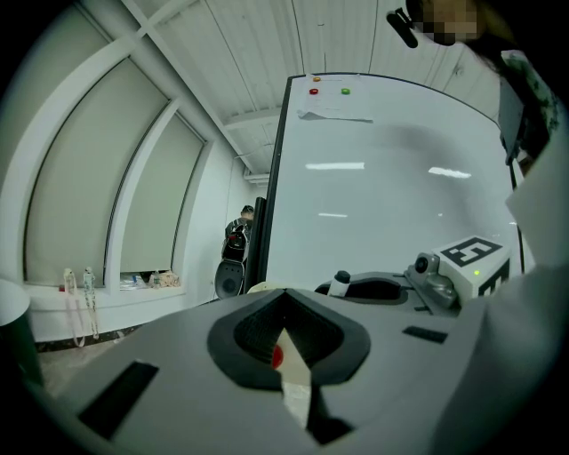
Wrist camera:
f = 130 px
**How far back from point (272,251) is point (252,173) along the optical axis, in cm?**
269.6 cm

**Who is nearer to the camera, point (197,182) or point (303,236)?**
Point (303,236)

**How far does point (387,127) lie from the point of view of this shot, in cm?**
23.8 cm

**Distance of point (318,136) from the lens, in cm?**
27.9 cm

